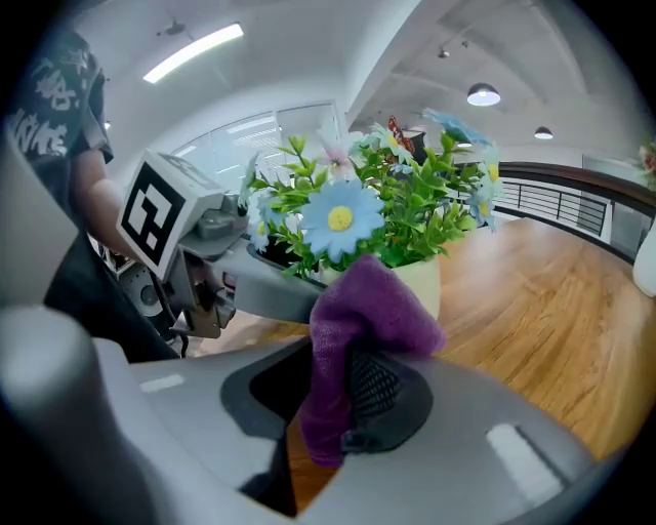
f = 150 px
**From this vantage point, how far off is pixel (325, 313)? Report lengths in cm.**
9.5 cm

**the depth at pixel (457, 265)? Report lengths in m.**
0.217 m

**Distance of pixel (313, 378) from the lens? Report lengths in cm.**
9.1 cm

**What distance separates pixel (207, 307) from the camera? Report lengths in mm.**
99 mm

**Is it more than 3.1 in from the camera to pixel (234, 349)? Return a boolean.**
True

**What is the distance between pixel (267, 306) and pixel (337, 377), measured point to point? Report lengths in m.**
0.068 m

